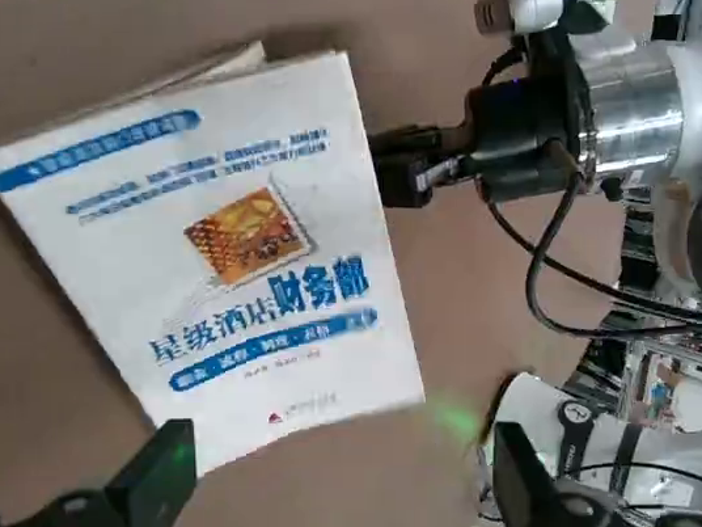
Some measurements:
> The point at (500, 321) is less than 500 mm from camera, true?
no
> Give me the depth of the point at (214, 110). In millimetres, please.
235 mm
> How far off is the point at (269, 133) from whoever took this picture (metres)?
0.246 m
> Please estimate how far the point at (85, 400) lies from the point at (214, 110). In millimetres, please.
178 mm
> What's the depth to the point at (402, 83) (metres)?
0.438 m
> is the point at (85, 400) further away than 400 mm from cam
no
